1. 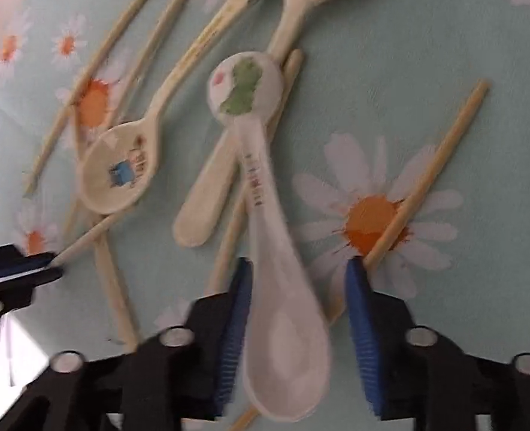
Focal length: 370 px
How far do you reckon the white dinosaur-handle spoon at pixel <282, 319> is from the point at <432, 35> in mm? 121 mm.
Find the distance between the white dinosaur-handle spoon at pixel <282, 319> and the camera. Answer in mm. 134 mm.
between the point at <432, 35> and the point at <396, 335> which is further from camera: The point at <432, 35>.
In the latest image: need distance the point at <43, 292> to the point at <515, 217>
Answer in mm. 268 mm.
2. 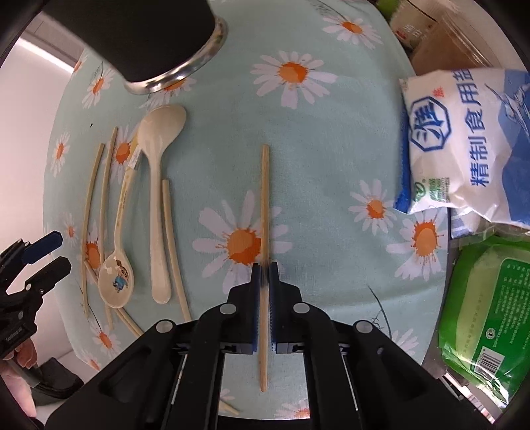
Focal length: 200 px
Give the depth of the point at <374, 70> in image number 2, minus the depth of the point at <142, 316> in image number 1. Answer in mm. -64 mm.
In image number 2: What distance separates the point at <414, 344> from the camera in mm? 118 mm.
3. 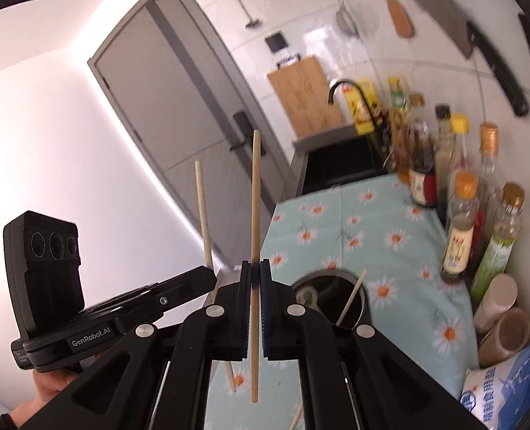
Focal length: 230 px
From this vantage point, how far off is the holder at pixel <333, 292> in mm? 254 mm.
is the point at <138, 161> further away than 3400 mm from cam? No.
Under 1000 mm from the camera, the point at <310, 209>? Yes.
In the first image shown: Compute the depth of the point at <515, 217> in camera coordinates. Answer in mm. 112 mm.
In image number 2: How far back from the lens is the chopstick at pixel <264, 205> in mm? 128 mm.
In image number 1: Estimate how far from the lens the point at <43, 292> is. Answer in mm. 215 mm.
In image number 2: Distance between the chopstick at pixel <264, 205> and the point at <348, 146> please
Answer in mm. 70 mm.
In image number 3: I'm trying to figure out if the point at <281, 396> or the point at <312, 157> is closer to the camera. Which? The point at <281, 396>.
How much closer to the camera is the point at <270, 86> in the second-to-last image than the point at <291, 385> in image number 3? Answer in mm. 161 mm.
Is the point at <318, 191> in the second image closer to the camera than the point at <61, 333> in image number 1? Yes.
